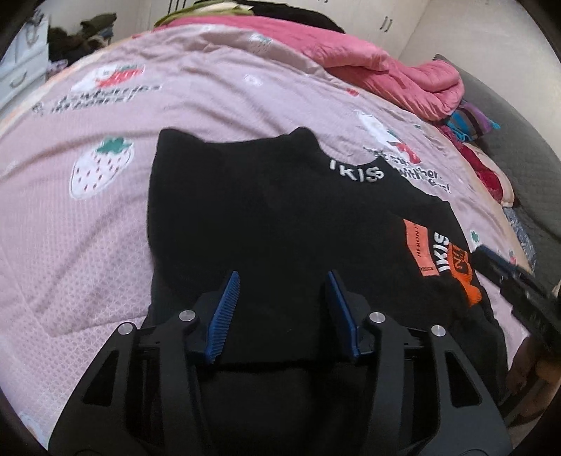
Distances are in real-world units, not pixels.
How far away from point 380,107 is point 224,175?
59.8 cm

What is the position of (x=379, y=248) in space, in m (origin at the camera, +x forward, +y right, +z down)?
(0.174, 0.087, 0.022)

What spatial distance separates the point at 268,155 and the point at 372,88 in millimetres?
827

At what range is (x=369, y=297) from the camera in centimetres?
13.9

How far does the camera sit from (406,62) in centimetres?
176.6

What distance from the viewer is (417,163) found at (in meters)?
0.36

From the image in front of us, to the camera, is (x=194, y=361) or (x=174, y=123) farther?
(x=174, y=123)

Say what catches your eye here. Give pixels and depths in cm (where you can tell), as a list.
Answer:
- black sweater (266, 210): 15.5 cm
- pink strawberry-print bedspread (87, 245)
- orange sleeve cuff (463, 274): 18.6 cm

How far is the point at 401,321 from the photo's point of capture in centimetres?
13.3

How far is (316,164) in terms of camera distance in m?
0.21

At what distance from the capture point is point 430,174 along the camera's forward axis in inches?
14.03

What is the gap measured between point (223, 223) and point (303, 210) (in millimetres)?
66

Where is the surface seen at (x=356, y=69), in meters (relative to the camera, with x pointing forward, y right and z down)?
(0.663, 0.303, -0.611)

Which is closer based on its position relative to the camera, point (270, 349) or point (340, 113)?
point (270, 349)

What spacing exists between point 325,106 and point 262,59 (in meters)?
0.20

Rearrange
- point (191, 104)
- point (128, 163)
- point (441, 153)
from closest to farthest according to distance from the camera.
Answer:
1. point (128, 163)
2. point (191, 104)
3. point (441, 153)

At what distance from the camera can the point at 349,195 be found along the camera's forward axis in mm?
206

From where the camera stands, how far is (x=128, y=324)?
64mm
